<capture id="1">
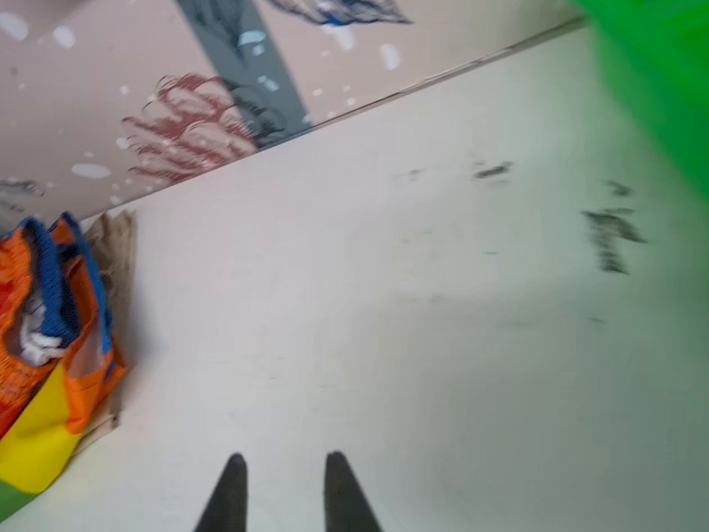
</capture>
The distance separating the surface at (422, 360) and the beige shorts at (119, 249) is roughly 16.5 inches.
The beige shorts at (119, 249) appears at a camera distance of 18.2 inches.
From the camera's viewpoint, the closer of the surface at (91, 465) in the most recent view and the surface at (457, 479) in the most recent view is the surface at (457, 479) in the most recent view.
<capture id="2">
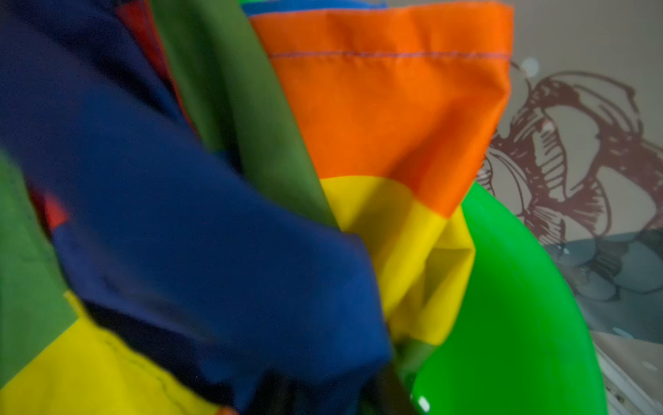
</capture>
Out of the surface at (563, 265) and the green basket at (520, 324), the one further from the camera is the surface at (563, 265).
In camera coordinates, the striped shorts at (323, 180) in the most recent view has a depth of 3.1 inches.
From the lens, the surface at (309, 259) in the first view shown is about 13.2 inches away.
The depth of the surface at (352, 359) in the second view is 2.5 inches.
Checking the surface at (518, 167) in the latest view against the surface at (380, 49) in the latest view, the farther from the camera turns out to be the surface at (518, 167) in the latest view.
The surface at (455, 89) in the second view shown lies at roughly 2.6 inches from the camera.
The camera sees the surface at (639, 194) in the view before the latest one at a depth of 10.7 inches.
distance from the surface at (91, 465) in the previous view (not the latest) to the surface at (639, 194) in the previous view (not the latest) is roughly 17.5 inches
